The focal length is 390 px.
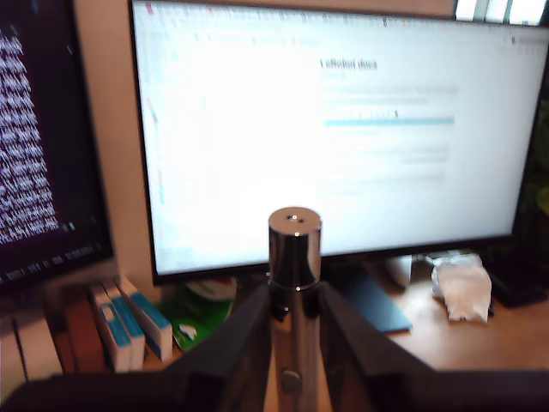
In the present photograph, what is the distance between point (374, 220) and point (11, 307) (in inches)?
20.24

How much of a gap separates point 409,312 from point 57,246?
52.2cm

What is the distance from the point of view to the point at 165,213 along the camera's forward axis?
0.460 meters

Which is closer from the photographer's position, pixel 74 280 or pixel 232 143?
pixel 232 143

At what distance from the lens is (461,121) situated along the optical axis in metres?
0.533

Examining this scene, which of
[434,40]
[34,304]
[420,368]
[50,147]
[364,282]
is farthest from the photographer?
[364,282]

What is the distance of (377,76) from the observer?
477 millimetres

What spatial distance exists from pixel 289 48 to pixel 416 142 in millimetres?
213

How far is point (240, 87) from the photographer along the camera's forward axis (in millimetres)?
433

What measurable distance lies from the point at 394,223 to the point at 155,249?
32.6 cm

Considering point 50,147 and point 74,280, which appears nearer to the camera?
point 50,147

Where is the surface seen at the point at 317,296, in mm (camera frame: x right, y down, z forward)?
(10, 26, 120)

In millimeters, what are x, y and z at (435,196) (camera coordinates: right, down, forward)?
(218, -26, 561)

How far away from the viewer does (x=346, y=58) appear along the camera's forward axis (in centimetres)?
45.9

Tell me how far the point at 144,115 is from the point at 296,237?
0.359m

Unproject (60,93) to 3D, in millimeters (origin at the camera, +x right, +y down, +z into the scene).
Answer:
(-237, -128, 413)

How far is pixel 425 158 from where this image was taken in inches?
21.09

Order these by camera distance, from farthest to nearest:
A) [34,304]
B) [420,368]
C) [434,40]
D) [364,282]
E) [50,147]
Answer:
[364,282] → [34,304] → [434,40] → [50,147] → [420,368]

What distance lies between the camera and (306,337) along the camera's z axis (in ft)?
0.409

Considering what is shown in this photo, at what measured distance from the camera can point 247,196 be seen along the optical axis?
0.482 metres

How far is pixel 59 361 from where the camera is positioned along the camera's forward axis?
1.505 ft

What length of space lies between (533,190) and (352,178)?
0.364 metres
